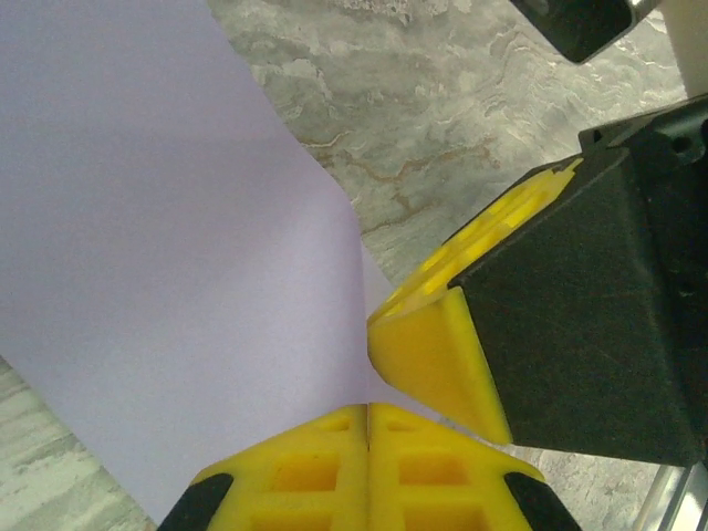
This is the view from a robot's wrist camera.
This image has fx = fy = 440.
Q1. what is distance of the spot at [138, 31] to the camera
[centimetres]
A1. roughly 12.4cm

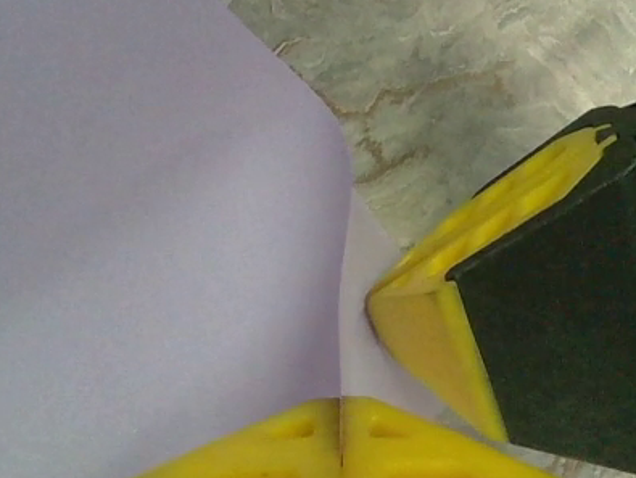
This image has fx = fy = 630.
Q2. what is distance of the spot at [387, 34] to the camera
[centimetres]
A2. roughly 15.9cm

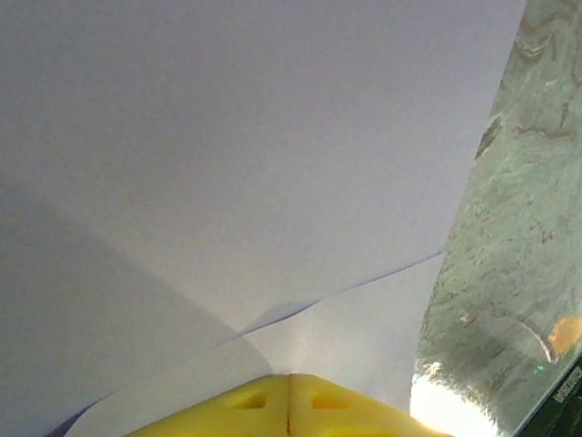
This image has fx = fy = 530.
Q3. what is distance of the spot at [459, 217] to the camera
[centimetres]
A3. roughly 12.2cm

